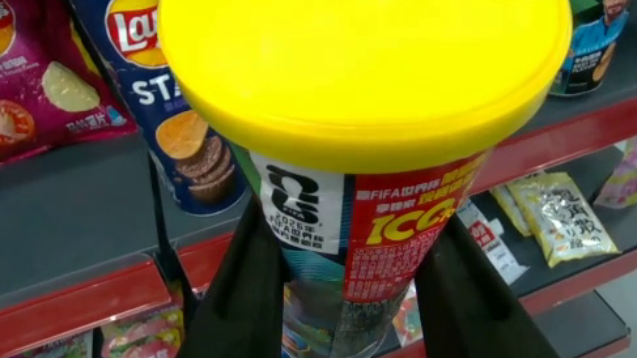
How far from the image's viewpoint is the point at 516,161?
36.3 cm

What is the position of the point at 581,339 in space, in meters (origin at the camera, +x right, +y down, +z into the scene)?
(0.574, 0.350, 0.912)

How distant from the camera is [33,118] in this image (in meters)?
0.392

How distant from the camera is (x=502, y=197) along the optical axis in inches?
32.45

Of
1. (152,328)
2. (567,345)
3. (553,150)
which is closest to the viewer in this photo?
(553,150)

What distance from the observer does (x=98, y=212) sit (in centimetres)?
35.5

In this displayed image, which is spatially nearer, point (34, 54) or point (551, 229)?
point (34, 54)

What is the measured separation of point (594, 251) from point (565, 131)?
0.485 m

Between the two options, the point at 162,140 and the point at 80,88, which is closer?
the point at 162,140

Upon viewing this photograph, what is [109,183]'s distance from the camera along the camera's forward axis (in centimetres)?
38.1

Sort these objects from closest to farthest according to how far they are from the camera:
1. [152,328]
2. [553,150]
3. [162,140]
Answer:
[162,140] < [553,150] < [152,328]

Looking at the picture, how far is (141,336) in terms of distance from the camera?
658mm

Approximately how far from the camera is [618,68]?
16.51 inches

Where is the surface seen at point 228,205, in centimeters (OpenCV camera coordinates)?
(-7.2, 2.1, 33.7)

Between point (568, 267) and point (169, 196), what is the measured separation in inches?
27.08

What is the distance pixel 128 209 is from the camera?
1.161 feet

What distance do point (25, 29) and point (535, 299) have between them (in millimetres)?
795

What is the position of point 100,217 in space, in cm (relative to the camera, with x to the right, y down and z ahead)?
(-18.2, 3.2, 35.0)

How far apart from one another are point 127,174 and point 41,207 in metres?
0.077

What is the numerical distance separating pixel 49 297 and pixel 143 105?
161 mm

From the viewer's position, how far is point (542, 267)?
735mm

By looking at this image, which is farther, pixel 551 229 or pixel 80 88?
pixel 551 229

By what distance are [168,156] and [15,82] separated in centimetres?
20.1
